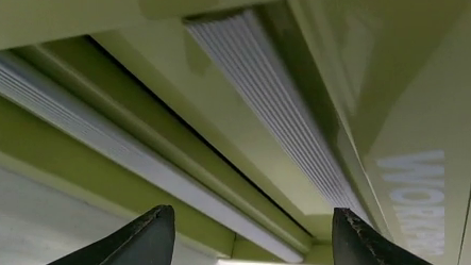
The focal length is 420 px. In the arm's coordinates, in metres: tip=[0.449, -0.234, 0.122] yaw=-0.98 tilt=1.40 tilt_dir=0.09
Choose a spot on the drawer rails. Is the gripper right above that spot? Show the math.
Drawer rails: pixel (276, 108)
Where the gripper would land: (33, 218)
Error right in the image ≈ -0.052 m, after correcting for the viewing angle (in raw pixels, the point is right of the landing spot)
Error up in the image ≈ 0.022 m
Image right, in the arm's axes = (cos(yaw), sin(yaw)) = (cos(-0.98), sin(-0.98)) = (0.557, -0.830)
Image up, in the arm's axes = (-sin(yaw), cos(yaw)) = (0.830, 0.557)
Move = error right × image right + error up × image up = -0.052 × (0.557, -0.830) + 0.022 × (0.830, 0.557) = (-0.011, 0.055) m
Target = tip + move = (0.449, -0.234) + (-0.011, 0.055) = (0.438, -0.179) m
Length of the move = √((-0.011)² + 0.055²) = 0.056 m
Lined up (within 0.02 m)? 0.056 ≥ 0.02, so no
